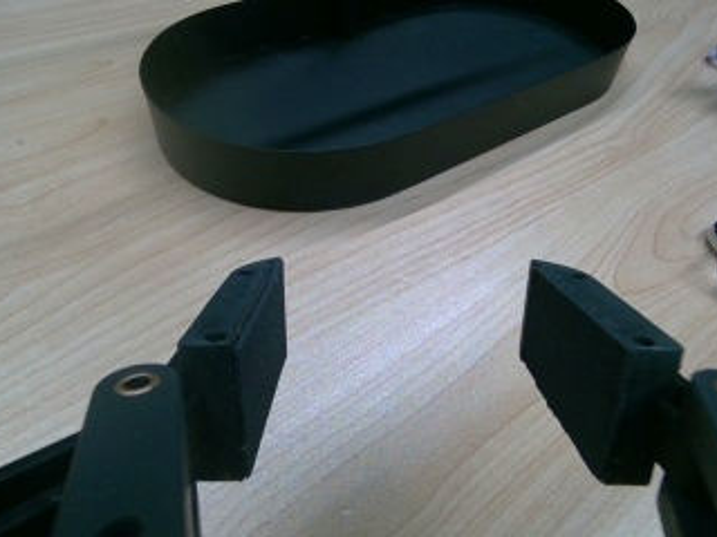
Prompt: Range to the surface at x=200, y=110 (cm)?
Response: ~25.3 cm

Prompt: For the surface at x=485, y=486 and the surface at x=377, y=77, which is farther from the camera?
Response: the surface at x=377, y=77

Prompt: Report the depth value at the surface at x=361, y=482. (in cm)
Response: ~13.5 cm

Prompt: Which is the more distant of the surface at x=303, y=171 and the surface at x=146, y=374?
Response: the surface at x=303, y=171

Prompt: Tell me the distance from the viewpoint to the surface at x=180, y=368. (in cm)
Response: ~7.0 cm

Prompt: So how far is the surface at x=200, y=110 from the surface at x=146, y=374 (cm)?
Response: ~21.6 cm

